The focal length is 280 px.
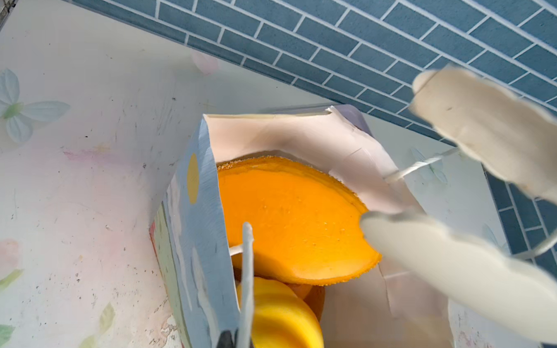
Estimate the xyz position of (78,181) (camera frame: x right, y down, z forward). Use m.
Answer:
(-0.277, 0.010, 0.345)

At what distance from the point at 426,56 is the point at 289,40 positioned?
27.5 cm

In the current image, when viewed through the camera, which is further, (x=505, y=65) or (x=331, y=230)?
(x=505, y=65)

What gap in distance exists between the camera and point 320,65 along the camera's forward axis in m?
0.620

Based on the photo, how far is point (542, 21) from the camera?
1.853 ft

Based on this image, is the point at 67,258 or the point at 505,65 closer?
the point at 67,258

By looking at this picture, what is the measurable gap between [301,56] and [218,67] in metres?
0.174

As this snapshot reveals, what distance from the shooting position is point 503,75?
670 mm

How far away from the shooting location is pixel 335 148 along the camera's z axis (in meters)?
0.226

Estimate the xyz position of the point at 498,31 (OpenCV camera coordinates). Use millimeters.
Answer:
(382, -236, 577)

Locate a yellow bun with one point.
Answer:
[284,336]

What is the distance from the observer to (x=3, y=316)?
25.6 centimetres

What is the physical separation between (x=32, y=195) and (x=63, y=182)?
38 millimetres

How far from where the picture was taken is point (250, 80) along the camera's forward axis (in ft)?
1.884

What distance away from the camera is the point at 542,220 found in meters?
0.810

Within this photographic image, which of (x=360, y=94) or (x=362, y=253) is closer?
(x=362, y=253)

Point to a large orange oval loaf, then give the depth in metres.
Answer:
[288, 220], 0.215 metres

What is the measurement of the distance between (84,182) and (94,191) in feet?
0.062

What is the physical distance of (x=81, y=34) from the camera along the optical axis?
0.433m
